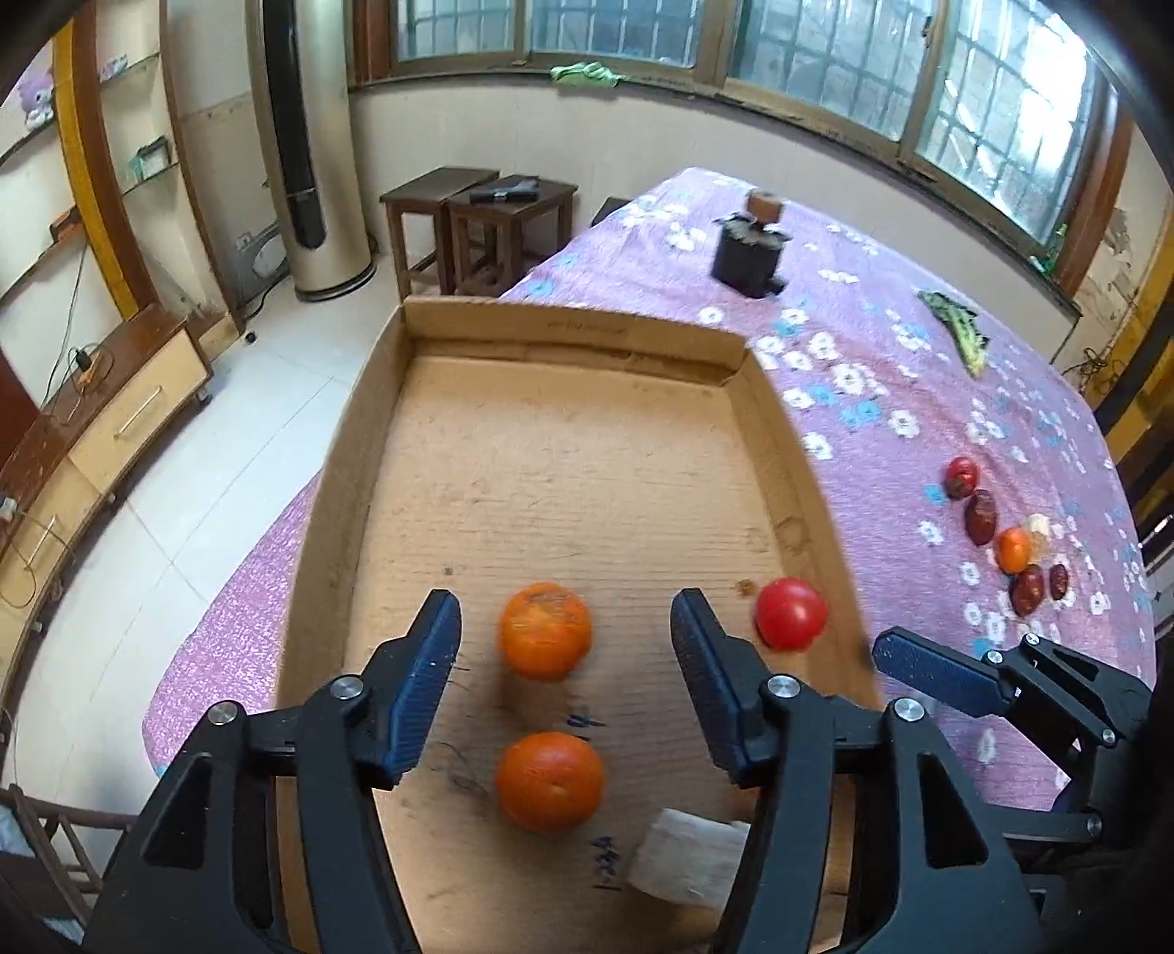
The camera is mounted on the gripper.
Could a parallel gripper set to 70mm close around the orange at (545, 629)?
yes
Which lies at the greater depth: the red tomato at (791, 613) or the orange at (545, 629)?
the red tomato
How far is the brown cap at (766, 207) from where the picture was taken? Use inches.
about 11.7in
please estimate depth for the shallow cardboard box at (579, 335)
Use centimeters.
about 24.2cm
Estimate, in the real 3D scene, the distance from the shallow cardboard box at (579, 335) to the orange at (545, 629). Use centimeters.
about 16.6cm
